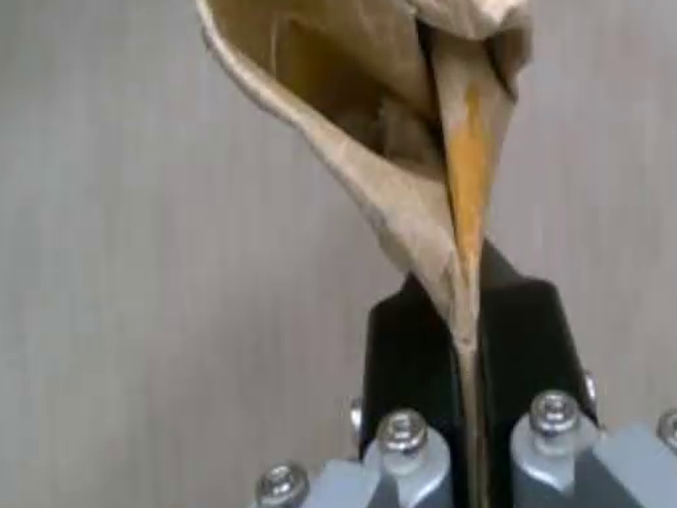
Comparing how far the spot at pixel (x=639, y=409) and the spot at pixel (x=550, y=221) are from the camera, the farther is the spot at pixel (x=550, y=221).
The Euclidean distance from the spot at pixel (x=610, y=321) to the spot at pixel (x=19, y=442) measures 0.23 metres.
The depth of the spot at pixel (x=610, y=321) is 0.27 metres.
